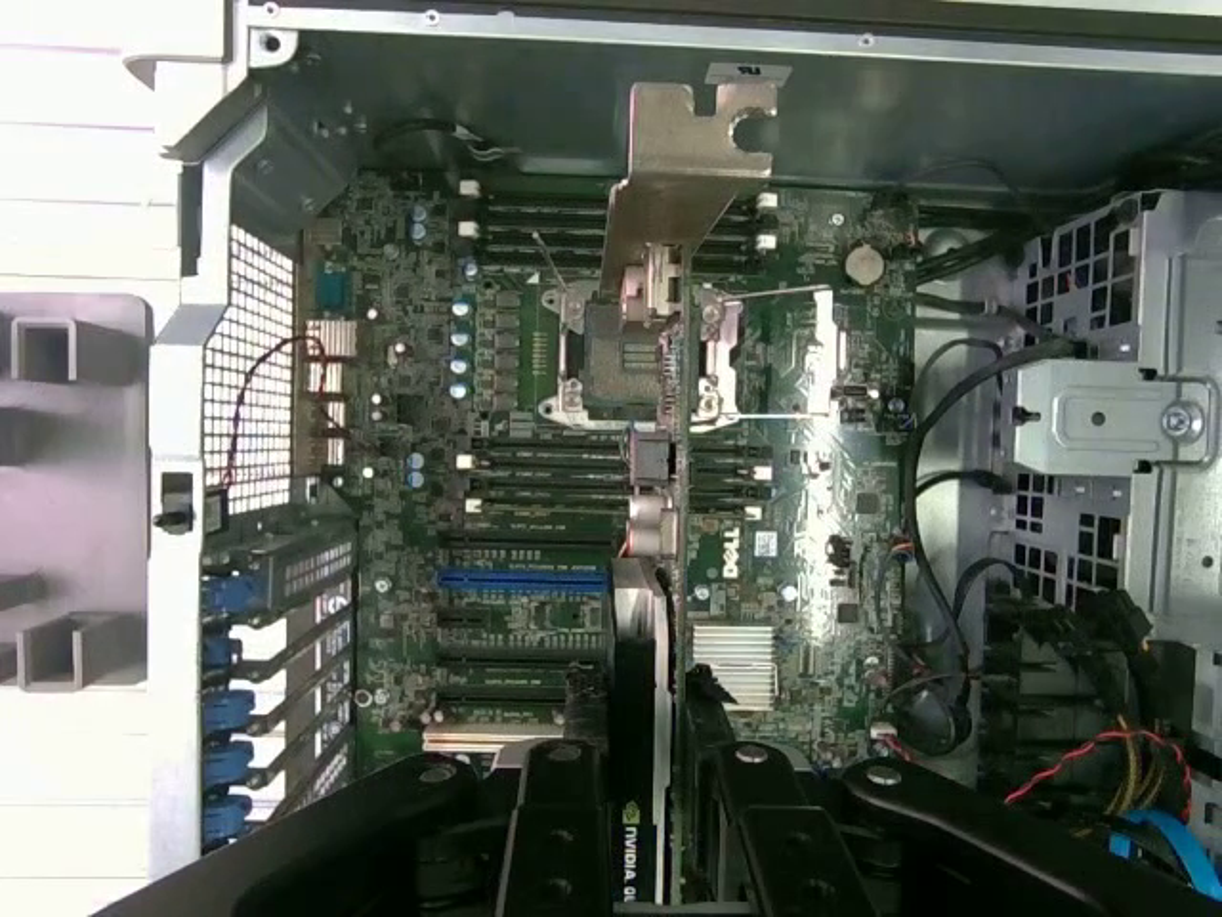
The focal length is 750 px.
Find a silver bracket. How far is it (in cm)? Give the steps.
Position in the image: (1096, 419)
Edges: (1115, 476), (1119, 364)
Size in pixels = sqrt((1119 - 1115)^2 + (476 - 364)^2) = 112 px
Actual size: about 4.7 cm
Distance from the camera = focal length * actual size / size in pixels = 750 * 4.7 / 112 = 31.5 cm
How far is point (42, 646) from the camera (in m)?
0.367
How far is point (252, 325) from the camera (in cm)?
30.1
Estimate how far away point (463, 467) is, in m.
0.366
